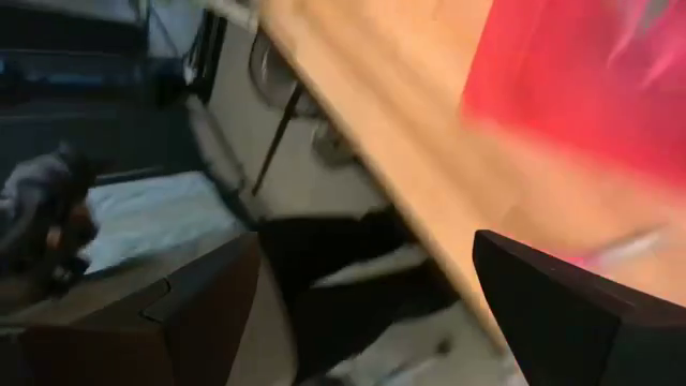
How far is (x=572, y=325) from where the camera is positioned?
0.226 ft

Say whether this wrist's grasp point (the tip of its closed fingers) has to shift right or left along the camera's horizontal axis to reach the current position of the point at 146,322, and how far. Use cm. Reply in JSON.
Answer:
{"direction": "left", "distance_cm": 4.2}

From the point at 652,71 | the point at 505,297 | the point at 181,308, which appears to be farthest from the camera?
the point at 652,71

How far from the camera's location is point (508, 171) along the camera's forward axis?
1.119ft

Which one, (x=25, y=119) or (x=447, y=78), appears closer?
(x=447, y=78)

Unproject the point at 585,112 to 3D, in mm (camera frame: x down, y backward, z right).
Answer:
(-65, -285, 202)

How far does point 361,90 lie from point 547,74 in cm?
22.7

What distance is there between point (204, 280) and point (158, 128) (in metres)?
3.08

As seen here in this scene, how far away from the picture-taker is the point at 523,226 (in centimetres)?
33.9

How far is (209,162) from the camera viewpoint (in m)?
2.85

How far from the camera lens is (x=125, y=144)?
2.60m

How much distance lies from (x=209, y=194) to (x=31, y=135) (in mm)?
1197

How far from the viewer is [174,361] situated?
0.06 metres

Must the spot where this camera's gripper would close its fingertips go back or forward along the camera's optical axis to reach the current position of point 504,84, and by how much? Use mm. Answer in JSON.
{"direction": "forward", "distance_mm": 204}

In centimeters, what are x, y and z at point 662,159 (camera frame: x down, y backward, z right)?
(-2.3, -25.3, 23.6)

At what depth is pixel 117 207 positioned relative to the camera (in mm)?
2256

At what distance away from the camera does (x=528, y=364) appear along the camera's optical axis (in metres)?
0.08

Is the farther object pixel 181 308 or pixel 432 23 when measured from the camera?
pixel 432 23

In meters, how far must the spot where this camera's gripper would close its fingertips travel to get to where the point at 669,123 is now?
0.27

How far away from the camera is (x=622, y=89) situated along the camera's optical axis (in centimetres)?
26.5

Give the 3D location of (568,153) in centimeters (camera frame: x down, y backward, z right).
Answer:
(-3.2, -30.1, 19.7)

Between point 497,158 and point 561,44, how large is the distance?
11.0cm

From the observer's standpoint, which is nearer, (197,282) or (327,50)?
(197,282)

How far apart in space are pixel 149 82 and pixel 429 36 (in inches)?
23.46

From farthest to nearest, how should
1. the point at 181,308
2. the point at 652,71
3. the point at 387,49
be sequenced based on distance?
the point at 387,49
the point at 652,71
the point at 181,308

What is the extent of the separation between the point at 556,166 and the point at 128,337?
34.5 cm

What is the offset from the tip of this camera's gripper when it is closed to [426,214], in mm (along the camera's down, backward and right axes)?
(11, -313, 92)
